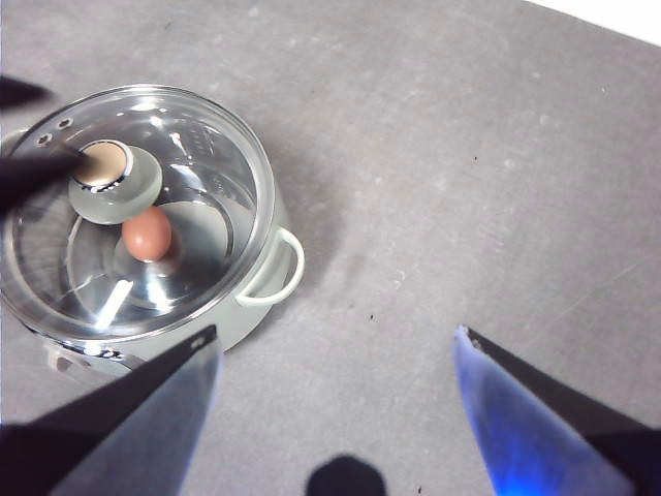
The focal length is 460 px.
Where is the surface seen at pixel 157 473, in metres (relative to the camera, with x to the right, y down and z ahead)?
(-0.032, 0.040, 0.083)

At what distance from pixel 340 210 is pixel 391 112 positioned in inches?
6.05

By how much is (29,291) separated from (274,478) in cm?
26.4

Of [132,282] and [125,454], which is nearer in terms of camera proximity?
[125,454]

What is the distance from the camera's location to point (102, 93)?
1.367 ft

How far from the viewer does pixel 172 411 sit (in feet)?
0.29

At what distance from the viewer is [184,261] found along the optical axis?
485 millimetres

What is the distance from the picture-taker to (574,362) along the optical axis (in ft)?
1.54

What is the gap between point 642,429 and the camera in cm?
8.1

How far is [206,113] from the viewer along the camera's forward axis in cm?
42.8

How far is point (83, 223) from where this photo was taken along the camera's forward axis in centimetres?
47.2

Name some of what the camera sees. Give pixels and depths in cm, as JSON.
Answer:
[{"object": "seated lid", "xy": [207, 207], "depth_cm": 50.9}, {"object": "egg", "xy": [148, 233], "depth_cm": 42.6}, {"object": "desk", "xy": [464, 156], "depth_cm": 56.5}]

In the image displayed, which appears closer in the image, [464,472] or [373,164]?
[464,472]

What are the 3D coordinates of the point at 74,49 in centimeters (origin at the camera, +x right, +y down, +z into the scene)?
(-35.7, -26.8, 63.2)

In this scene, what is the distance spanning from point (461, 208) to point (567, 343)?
0.18 meters

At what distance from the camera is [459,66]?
0.62 metres

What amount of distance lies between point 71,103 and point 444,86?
0.43 meters

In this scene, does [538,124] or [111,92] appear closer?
[111,92]
